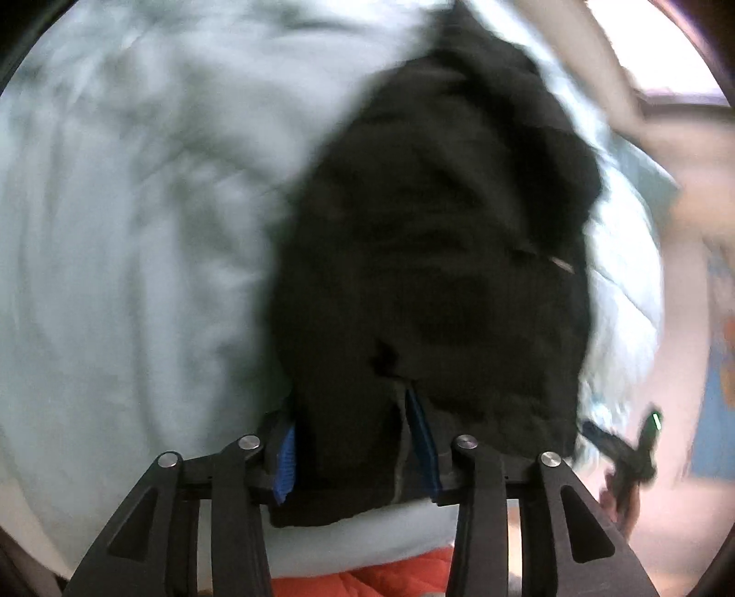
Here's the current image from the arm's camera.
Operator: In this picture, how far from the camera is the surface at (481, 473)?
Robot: Roughly 6.2cm
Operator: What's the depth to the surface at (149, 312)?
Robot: Roughly 10.5cm
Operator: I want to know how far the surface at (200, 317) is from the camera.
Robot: Roughly 12.0cm
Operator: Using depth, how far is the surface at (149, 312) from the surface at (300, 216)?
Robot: Roughly 9.2cm
